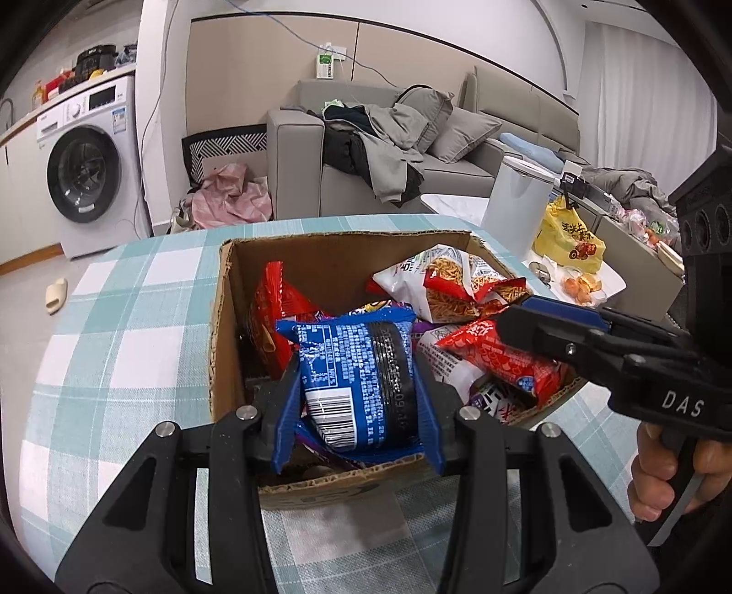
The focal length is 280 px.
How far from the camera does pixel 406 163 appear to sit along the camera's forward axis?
1144mm

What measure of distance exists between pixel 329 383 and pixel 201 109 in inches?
72.33

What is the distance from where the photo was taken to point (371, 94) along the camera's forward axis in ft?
4.727

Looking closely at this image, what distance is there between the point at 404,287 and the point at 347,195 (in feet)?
3.461

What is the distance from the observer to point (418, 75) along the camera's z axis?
150.1 centimetres

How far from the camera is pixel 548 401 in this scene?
11.1 cm

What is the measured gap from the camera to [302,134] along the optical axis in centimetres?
94.0

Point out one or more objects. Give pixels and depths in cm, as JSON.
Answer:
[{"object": "blue snack packet", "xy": [362, 379], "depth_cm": 10.7}, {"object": "open cardboard box", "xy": [224, 293], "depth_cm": 15.9}, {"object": "grey sofa", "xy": [343, 190], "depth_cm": 115.6}, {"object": "yellow bag", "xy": [567, 238], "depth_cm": 60.9}]

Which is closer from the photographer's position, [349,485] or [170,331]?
[349,485]

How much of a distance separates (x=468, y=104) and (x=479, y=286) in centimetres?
214.6

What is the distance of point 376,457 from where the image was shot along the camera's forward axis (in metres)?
0.099

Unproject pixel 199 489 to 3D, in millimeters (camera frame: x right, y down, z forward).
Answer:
(-111, 144, 137)

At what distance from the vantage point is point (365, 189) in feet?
3.827

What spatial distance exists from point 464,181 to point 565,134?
205.5cm

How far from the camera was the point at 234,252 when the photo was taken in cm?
18.7

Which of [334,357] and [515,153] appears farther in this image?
[515,153]

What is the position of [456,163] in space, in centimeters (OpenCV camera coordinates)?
(55.9, -69.4, 141.8)

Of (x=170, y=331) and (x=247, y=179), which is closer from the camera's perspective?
(x=170, y=331)
